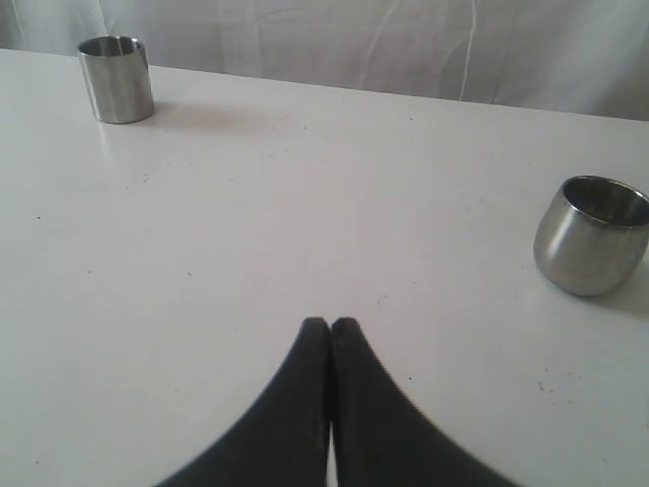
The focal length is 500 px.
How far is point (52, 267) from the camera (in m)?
0.39
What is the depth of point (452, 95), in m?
0.79
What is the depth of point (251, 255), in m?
0.41
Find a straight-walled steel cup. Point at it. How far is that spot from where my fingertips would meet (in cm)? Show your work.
Where the fingertips would meet: pixel (329, 354), depth ≈ 12.0 cm
Straight-walled steel cup: pixel (117, 77), depth ≈ 56.7 cm
Forward = object depth - fingertip depth = 56.7 - 12.0 = 44.7 cm
Right of the fingertips ≈ -23.4 cm
Down from the fingertips ≈ -19.3 cm
Straight-line distance = √(forward² + right² + down²) = √(44.7² + (-23.4)² + (-19.3)²) = 54.0 cm
